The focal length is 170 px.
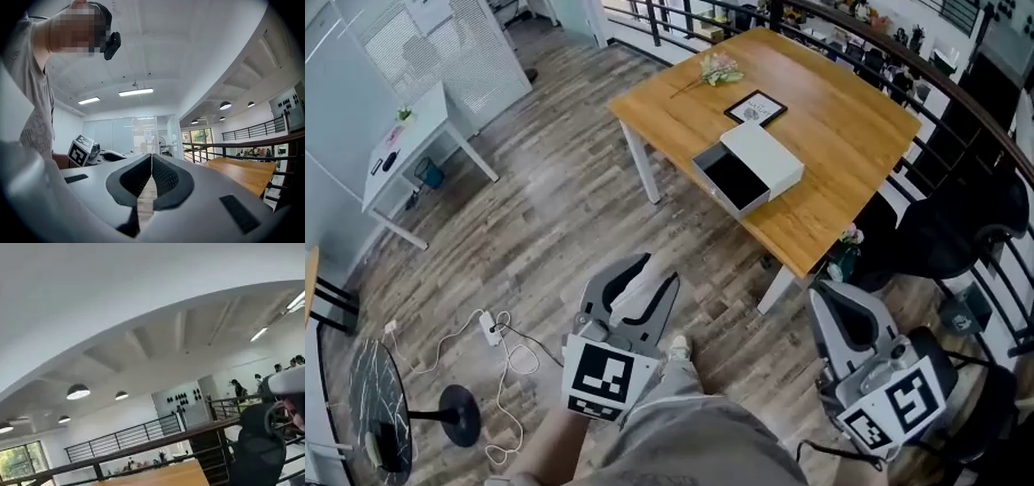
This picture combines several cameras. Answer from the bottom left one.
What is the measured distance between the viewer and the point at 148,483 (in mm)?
955

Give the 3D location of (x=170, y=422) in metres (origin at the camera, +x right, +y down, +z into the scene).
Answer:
(0.789, 2.377, 6.680)

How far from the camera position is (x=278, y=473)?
537mm

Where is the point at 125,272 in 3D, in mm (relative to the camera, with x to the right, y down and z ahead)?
(-263, -951, 1717)

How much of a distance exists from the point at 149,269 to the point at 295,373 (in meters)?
1.812

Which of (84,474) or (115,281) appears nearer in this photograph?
(115,281)

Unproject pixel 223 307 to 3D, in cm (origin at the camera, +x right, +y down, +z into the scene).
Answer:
(198.1, -169.7, 481.1)

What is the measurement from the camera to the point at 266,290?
65.03 inches

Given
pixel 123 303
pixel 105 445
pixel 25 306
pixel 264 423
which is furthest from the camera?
pixel 105 445

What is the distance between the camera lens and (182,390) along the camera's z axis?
704.6cm

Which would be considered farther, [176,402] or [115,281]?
[176,402]

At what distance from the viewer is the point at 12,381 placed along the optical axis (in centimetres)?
165.2

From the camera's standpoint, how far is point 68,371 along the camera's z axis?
5099mm

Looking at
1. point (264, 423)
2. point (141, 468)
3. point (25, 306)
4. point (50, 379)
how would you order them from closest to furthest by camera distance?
point (264, 423), point (141, 468), point (25, 306), point (50, 379)

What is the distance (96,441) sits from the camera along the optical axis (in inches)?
270.60

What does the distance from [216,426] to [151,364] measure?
5905 mm

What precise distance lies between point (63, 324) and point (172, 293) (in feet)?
3.694

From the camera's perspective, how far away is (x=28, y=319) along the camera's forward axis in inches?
73.81

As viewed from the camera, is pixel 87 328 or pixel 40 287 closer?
pixel 87 328

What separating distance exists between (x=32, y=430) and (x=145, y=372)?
4857 mm

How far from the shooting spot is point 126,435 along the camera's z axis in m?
6.823

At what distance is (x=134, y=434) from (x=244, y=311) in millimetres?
6251

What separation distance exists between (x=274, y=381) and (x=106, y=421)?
7673 millimetres
